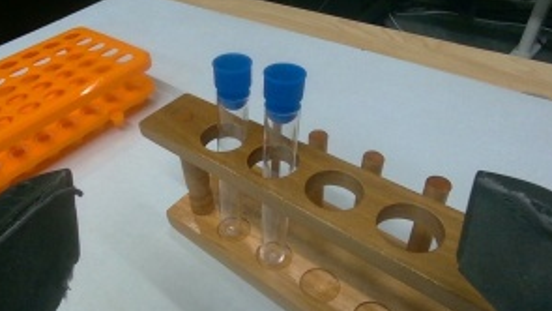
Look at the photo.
<question>How long is the blue cap at (231, 64) physically (cm)?</question>
<answer>2 cm.</answer>
<question>Camera distance of the blue cap at (231, 64)?
(A) 12 cm
(B) 16 cm
(C) 8 cm
(D) 6 cm</question>
<answer>(B) 16 cm</answer>
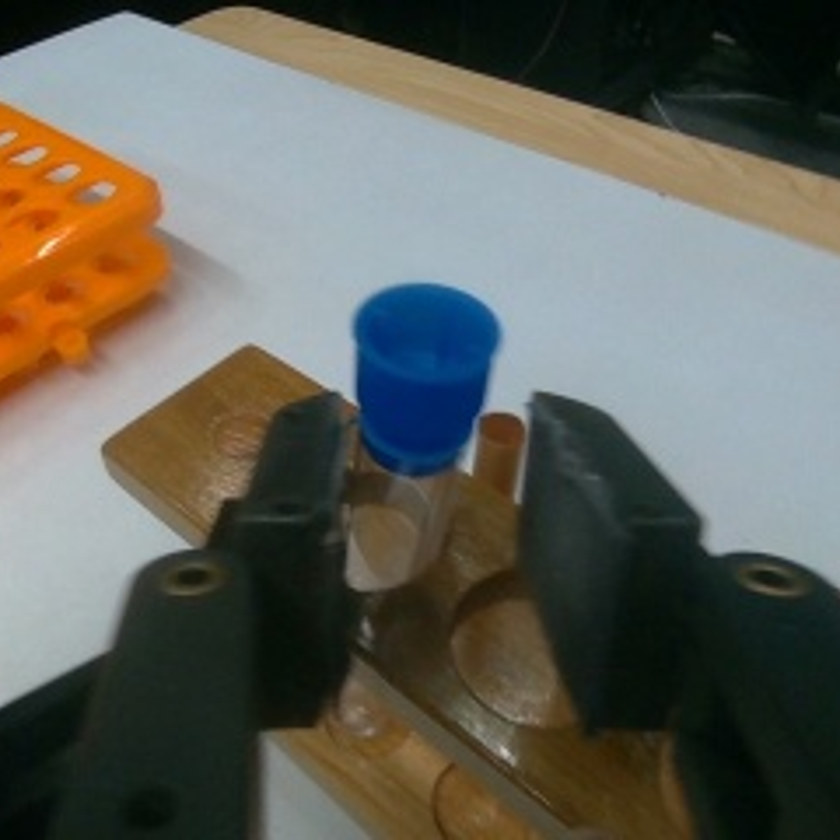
<question>Camera distance of the blue cap?
(A) 8 cm
(B) 27 cm
(C) 15 cm
(D) 51 cm</question>
<answer>(A) 8 cm</answer>
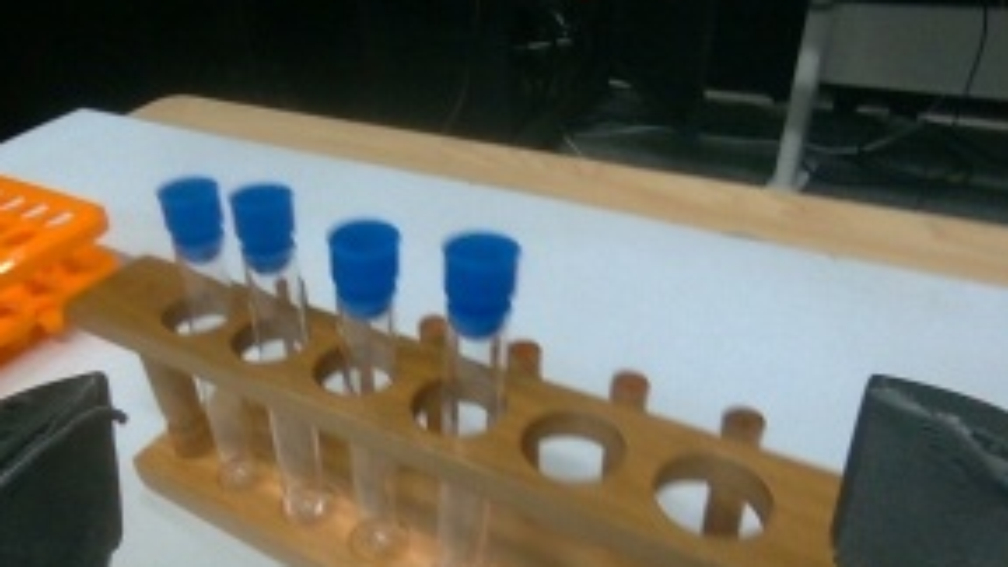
<question>Camera distance of the blue cap at (358, 239)?
(A) 8 cm
(B) 17 cm</question>
<answer>(B) 17 cm</answer>
